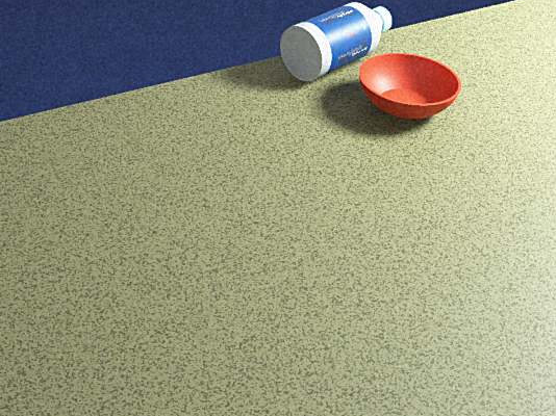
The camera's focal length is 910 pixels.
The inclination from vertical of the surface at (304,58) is 0°.
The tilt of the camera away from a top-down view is 52°.
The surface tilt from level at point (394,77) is 45°.
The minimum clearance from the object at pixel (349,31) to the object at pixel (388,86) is 2.5 cm.
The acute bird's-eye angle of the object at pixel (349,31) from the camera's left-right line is 45°.
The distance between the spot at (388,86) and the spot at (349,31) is 7.5 cm.
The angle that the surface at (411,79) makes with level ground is 43°.
